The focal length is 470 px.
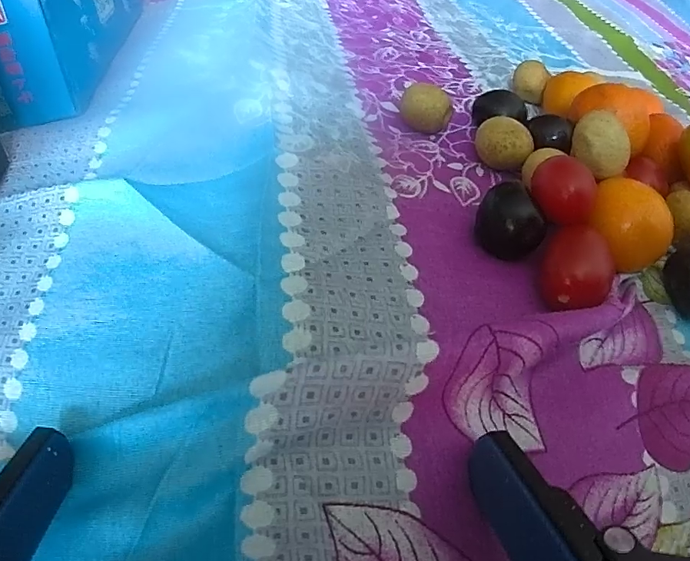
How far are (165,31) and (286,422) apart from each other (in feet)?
0.849

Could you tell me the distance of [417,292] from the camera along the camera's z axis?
0.460ft

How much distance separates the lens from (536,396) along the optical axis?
121mm

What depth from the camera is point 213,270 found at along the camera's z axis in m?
0.133

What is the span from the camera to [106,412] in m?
0.101

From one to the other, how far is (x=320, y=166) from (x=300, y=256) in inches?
1.76

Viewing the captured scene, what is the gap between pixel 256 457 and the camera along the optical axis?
0.327ft

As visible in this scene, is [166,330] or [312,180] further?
[312,180]

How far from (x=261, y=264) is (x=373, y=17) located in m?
0.238

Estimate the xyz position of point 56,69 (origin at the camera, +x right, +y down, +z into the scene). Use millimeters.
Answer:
(-119, -95, 161)

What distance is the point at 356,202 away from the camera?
161mm

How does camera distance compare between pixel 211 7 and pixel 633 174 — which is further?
pixel 211 7

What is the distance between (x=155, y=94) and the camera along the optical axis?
0.637 feet

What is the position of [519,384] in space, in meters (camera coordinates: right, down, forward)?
(0.049, 0.028, 0.123)

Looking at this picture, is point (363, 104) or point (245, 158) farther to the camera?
point (363, 104)

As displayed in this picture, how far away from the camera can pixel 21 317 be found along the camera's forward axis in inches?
4.44

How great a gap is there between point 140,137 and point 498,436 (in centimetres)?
16.4

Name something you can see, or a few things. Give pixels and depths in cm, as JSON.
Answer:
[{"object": "blue box", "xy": [63, 28], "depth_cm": 16.0}]
